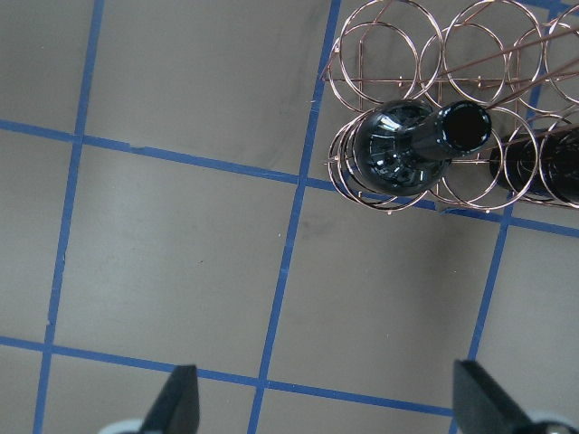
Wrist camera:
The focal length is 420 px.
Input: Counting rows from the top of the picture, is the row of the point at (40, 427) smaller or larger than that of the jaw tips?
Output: larger
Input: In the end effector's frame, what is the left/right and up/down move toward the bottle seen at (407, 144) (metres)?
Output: right: 0.062, up: 0.095
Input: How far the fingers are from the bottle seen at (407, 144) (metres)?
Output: 0.164
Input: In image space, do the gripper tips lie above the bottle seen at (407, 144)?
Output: no
